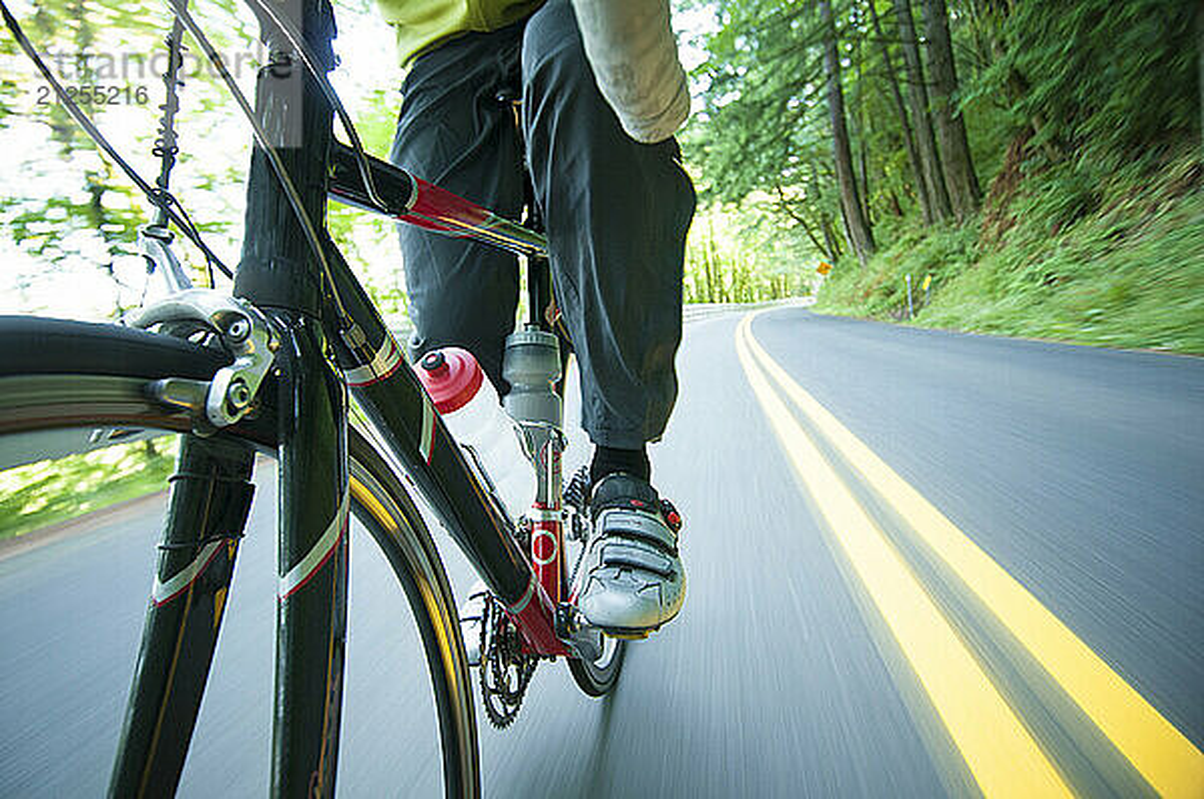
Can you tell if the water bottle at (478, 422) is more than 1000 millimetres away from the camera? Yes or no?
no
The top tube at (426, 205) to the water bottle at (478, 422), how far? Answer in a sentence.
I'd say 235 millimetres.
Give me the direct distance from the point at (422, 95) to the down tube at (436, 458). Tell me briefly.
Roughly 530 millimetres in a straight line.
300 millimetres: is the down tube at (436, 458) farther than that from the camera? Yes or no?
yes
